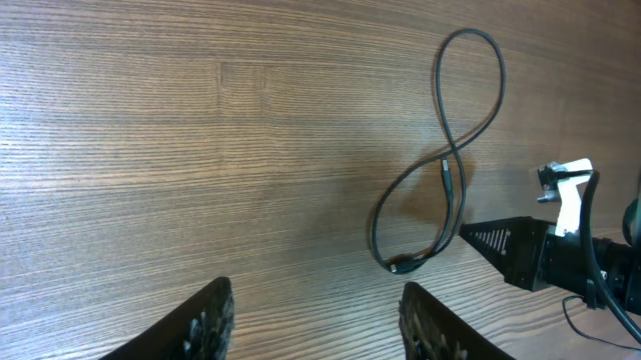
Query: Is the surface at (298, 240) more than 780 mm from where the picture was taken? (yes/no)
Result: no
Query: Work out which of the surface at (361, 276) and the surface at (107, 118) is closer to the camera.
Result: the surface at (107, 118)
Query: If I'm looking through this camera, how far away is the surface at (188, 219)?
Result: 270 mm
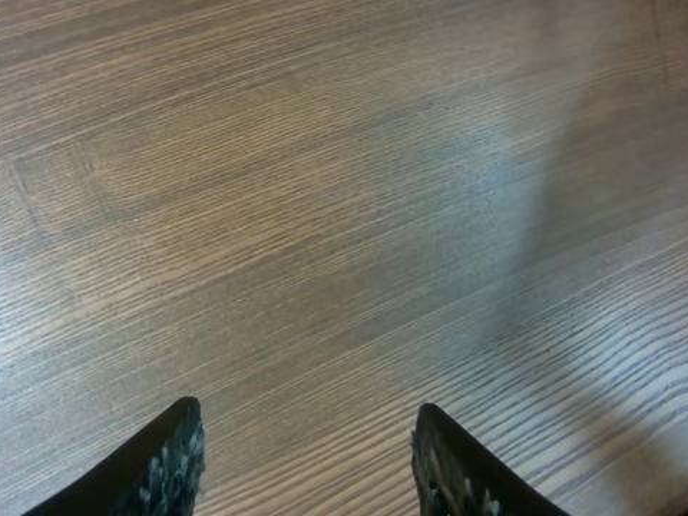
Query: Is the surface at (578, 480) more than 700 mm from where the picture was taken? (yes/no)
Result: no
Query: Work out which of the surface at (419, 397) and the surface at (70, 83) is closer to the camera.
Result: the surface at (70, 83)
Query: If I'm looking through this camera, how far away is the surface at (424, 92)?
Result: 325 mm
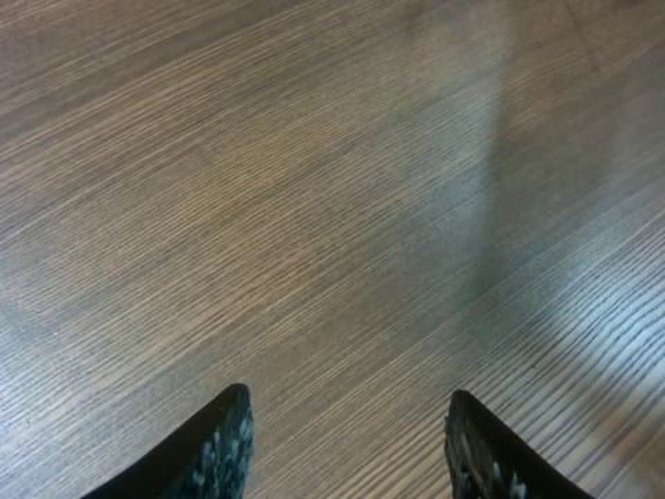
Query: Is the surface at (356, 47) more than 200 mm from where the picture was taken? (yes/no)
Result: yes
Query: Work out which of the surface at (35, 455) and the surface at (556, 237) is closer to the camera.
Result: the surface at (35, 455)
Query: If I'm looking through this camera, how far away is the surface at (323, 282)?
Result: 291 mm
